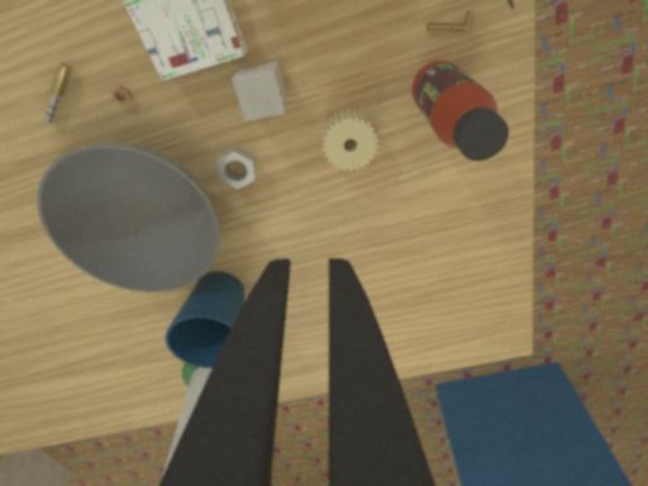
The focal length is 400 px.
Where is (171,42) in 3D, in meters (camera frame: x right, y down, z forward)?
(-0.113, -0.149, 0.300)

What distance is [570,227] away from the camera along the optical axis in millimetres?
1515

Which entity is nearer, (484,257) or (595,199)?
(484,257)

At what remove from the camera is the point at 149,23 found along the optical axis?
292 millimetres

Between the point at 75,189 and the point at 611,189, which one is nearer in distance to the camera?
the point at 75,189

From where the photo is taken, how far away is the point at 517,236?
43.2 centimetres

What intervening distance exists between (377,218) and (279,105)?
15.8 cm

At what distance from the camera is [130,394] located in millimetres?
586

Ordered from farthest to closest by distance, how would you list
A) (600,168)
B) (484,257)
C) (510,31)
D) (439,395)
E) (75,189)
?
(439,395), (600,168), (484,257), (75,189), (510,31)

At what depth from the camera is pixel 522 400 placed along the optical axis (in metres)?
1.866

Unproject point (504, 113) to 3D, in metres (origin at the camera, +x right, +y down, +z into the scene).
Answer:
(0.159, -0.114, 0.356)

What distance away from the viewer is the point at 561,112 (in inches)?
49.74

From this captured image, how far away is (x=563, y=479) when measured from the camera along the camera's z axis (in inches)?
62.25

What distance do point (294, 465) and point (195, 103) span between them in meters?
2.650

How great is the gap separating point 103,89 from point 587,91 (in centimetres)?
136.9

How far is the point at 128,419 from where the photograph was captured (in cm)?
62.3
